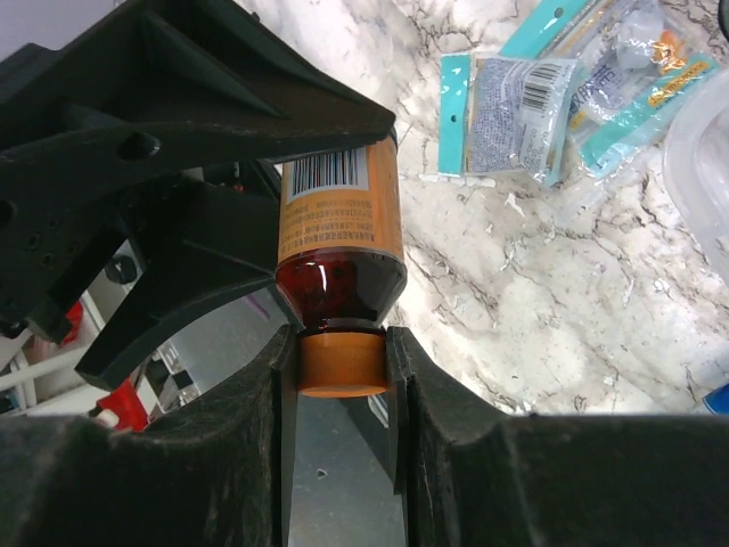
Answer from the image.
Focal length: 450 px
Depth order question: does the orange cap @ (x=342, y=362) come after the surface at (x=633, y=197) going away from the camera? True or false? False
What's the depth of the surface at (x=363, y=310) in this frame? Measure in m. 0.140 m, roughly.
Which one's further back, the surface at (x=540, y=58) or the surface at (x=179, y=305)? The farther one is the surface at (x=540, y=58).
Guess how far the surface at (x=158, y=231) is from the lens. Measure in m. Looks like 0.188 m.
Is distance camera to the surface at (x=467, y=238) smaller than 0.7 m? True or false? True
Camera distance of the surface at (x=39, y=437)? Measure in m. 0.033 m from the camera.
